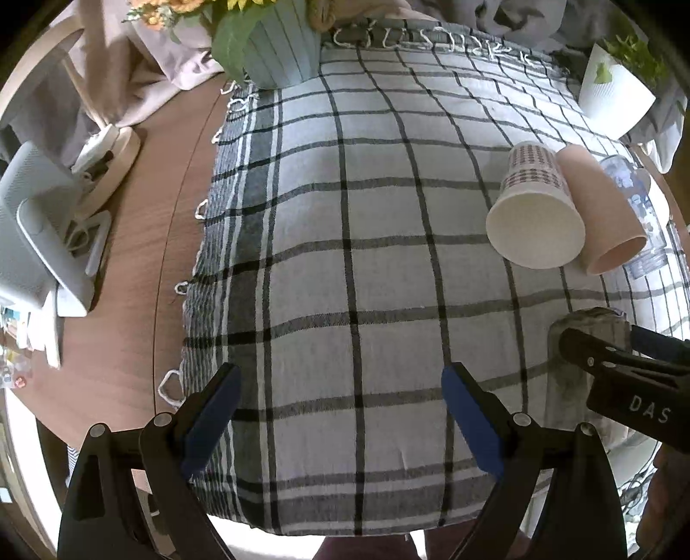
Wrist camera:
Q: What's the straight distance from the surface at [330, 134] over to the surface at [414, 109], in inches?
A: About 3.9 inches, straight-line.
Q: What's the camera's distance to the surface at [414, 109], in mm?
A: It's roughly 228 millimetres from the lens.
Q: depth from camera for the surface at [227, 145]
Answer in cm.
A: Close to 23.6 centimetres.
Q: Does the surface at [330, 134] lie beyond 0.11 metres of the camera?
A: yes
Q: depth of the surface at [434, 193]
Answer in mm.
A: I'd estimate 194 millimetres.
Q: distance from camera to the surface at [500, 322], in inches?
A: The surface at [500, 322] sits about 6.3 inches away.
